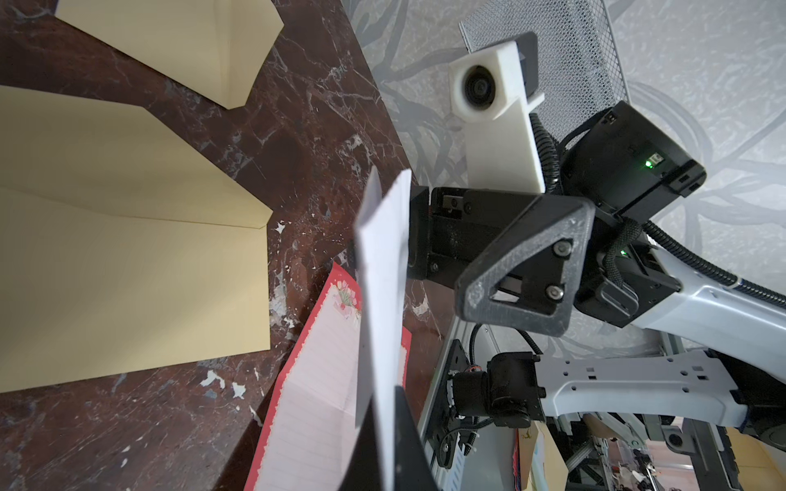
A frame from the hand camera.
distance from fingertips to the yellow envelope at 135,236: 0.205 m
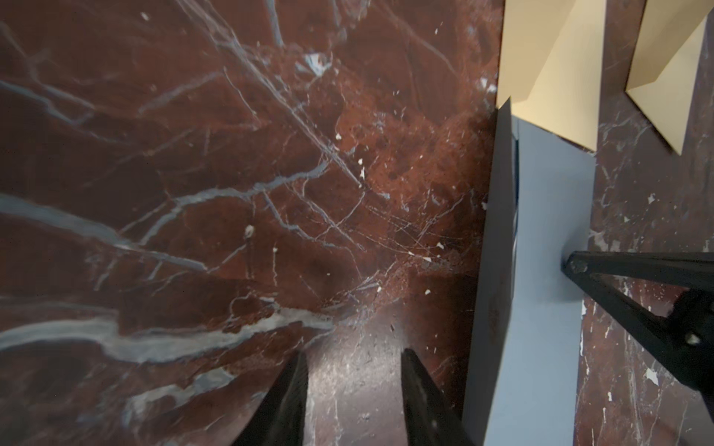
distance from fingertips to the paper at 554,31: 0.246 m
